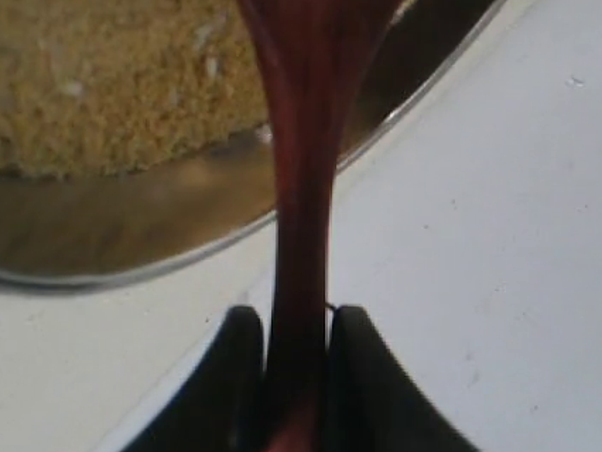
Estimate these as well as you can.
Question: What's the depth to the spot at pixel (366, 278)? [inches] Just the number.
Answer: 15.0

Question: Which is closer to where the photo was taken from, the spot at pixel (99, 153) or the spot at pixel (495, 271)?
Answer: spot at pixel (99, 153)

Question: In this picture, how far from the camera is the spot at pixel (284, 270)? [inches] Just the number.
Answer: 4.0

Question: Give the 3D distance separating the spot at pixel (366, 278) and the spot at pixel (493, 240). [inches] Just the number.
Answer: 2.8

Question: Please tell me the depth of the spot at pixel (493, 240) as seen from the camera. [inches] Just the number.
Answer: 14.4

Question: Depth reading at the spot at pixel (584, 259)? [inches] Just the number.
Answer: 13.8

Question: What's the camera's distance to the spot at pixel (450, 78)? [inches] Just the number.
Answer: 14.7

